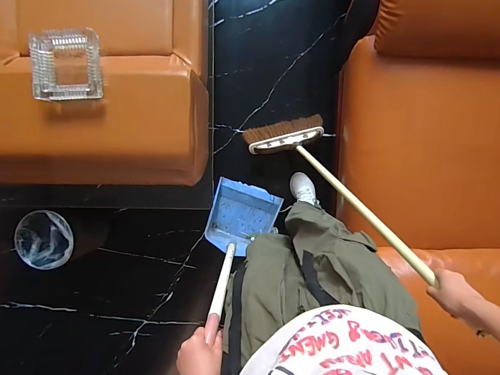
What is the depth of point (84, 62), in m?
0.801
